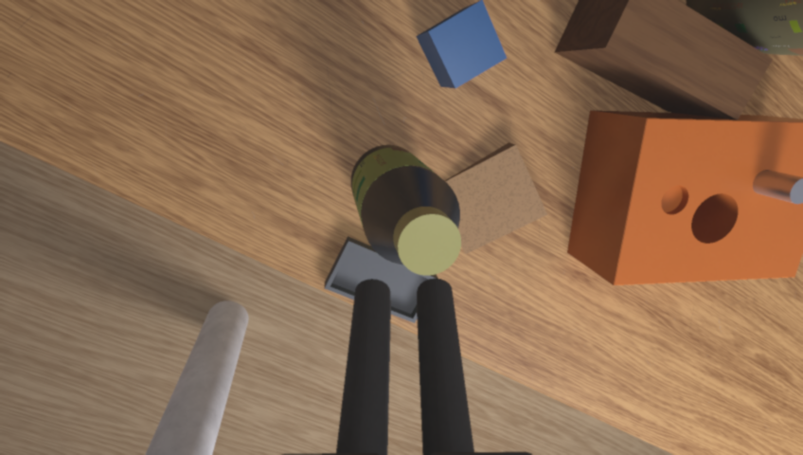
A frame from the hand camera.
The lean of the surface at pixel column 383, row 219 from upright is 28°.
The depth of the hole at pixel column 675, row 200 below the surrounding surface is 0.6 centimetres.
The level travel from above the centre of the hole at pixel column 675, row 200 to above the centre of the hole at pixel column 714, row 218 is 3.8 centimetres.
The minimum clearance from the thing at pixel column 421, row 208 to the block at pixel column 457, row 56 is 4.9 centimetres.
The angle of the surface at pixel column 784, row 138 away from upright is 90°.
